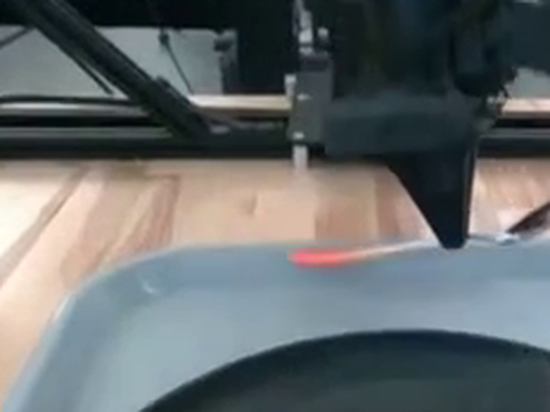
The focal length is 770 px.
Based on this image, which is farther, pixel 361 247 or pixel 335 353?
pixel 361 247

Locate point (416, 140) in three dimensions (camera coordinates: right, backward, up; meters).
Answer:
(0.058, -0.316, 0.027)

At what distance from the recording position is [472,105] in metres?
0.336

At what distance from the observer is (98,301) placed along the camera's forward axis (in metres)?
0.433

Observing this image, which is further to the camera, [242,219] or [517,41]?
[242,219]

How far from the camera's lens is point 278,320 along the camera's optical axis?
0.434 meters

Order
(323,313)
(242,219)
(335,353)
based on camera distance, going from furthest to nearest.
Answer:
(242,219) > (323,313) > (335,353)

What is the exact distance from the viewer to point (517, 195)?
579mm

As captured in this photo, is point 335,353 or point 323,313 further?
point 323,313

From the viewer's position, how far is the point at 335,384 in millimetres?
328

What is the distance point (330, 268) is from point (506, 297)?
10.6 centimetres

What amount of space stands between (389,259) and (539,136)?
0.884ft

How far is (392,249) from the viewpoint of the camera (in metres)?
0.468

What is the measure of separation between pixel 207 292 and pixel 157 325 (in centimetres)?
3.9

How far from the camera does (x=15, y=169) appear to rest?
2.203ft

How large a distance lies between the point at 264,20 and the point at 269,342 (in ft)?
2.507

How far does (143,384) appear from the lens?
0.392 m

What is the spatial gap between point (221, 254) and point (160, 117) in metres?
0.235

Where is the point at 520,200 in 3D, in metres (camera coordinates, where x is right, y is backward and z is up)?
(0.186, -0.569, 0.005)

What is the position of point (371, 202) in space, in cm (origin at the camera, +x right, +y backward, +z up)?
(7.2, -58.0, 0.2)

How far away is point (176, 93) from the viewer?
0.676 metres

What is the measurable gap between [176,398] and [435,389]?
108mm

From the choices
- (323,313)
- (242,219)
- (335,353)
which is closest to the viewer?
(335,353)
